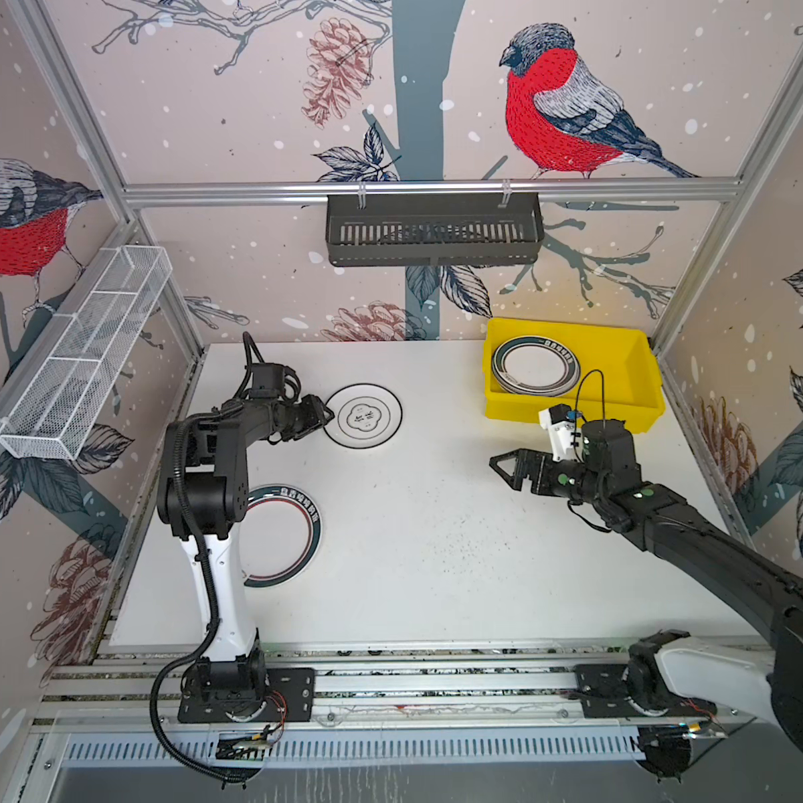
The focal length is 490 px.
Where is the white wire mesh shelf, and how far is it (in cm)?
(51, 418), 71.2 cm
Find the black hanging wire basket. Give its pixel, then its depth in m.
(379, 231), 1.104 m
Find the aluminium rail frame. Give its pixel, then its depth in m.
(495, 686), 0.765 m
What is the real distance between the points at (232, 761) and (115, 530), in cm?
47.1
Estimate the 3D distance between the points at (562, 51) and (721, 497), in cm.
91.6
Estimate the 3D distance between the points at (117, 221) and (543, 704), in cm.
115.9
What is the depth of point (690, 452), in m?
1.047
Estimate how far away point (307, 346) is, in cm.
127.6
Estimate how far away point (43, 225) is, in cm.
78.9
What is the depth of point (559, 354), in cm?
114.2
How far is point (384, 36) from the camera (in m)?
0.807
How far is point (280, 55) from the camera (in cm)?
82.1
